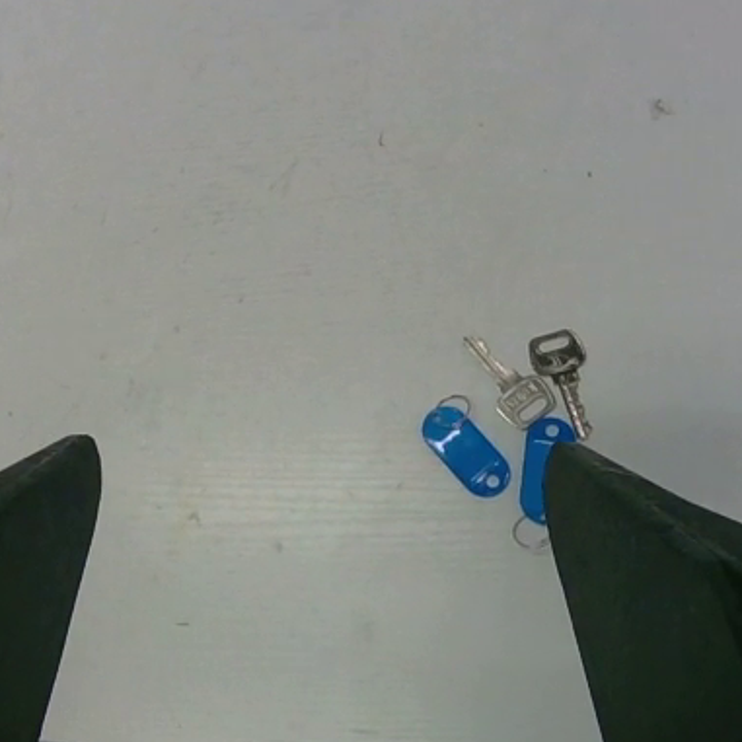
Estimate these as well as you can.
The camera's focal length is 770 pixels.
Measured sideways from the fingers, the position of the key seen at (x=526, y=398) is 9.2 cm right.
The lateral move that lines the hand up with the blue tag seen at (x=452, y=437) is 5.7 cm right.
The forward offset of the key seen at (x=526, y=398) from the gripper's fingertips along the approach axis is 13.5 cm.
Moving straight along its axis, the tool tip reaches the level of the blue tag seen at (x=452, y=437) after 12.1 cm.
